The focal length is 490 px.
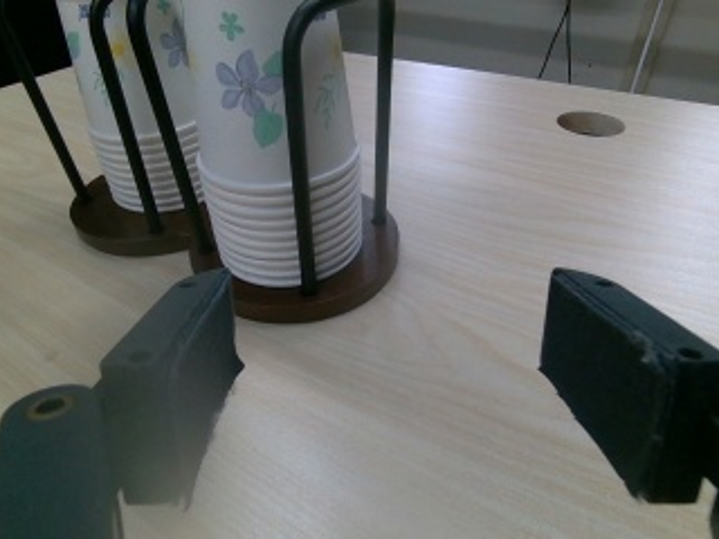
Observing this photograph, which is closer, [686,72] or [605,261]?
[605,261]

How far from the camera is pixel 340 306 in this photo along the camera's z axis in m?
0.221

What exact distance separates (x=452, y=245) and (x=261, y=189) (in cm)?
11.6

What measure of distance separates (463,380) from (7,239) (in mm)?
271

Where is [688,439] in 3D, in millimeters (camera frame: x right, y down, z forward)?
(46, 23, 68)

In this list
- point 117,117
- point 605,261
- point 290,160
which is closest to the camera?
point 290,160

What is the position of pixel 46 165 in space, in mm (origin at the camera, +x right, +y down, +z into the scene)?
(-235, -78, 358)

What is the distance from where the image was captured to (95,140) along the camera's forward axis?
25.8cm

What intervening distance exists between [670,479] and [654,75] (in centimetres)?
159.6

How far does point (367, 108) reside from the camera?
1.377 ft

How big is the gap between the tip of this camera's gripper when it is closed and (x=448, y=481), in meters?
0.084

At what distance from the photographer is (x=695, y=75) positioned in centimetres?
131.1

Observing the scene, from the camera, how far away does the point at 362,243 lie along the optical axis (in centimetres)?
24.4

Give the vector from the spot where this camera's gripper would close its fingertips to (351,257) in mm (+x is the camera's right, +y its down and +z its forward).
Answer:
(-10, -12, 121)

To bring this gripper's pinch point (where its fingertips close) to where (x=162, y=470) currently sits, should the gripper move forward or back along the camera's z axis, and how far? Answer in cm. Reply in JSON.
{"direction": "back", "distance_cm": 4.2}

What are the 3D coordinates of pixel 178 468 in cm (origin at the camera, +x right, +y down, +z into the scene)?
(-2.6, 2.9, 7.0)

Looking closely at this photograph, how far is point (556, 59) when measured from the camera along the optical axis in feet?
4.701

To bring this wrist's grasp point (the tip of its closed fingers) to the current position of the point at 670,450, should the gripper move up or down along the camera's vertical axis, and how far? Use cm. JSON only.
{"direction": "down", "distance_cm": 1.9}

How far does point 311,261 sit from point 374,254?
4.3cm

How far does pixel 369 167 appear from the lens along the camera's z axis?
0.338 metres

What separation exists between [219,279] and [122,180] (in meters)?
0.206

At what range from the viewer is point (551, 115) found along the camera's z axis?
0.399 metres

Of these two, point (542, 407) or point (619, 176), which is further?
point (619, 176)

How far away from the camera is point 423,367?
0.200 m

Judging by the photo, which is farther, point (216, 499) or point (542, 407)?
point (542, 407)

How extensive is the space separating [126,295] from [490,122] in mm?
296

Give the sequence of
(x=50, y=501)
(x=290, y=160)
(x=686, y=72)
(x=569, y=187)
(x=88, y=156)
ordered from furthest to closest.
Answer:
(x=686, y=72) → (x=88, y=156) → (x=569, y=187) → (x=290, y=160) → (x=50, y=501)
